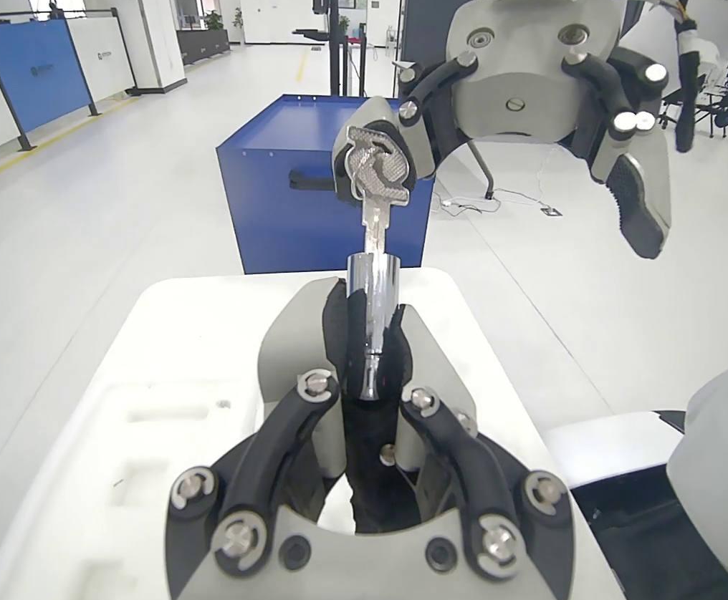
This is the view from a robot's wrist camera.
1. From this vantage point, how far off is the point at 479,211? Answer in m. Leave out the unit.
2.45
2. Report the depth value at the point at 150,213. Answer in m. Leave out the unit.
2.23
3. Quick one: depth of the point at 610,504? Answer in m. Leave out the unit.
0.64
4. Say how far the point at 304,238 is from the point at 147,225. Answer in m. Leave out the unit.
1.84
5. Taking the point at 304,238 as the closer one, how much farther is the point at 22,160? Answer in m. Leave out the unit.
2.28
